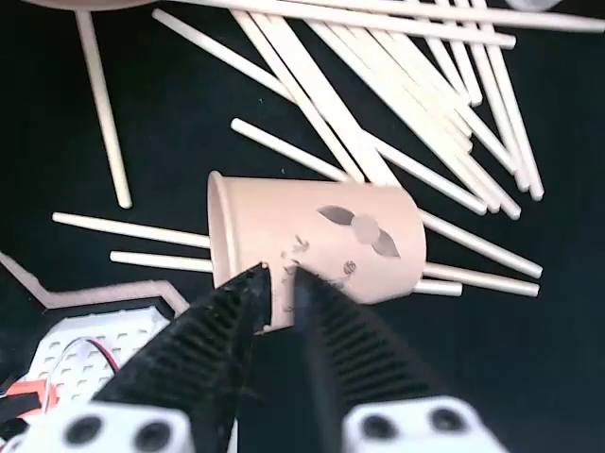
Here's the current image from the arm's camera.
The range from the camera to the spot at pixel (271, 144) is 21.8 cm.
The range from the camera to the spot at pixel (164, 227) is 22.2 cm.
The range from the camera to the spot at pixel (50, 196) is 21.1 cm.
The front-to-back separation from the spot at pixel (44, 29) back to the spot at pixel (157, 275) is 3.4 cm.
The picture puts the spot at pixel (603, 161) at a depth of 24.2 cm.
The segment joining the spot at pixel (157, 275) and the spot at pixel (603, 161) has a length of 25.4 cm.
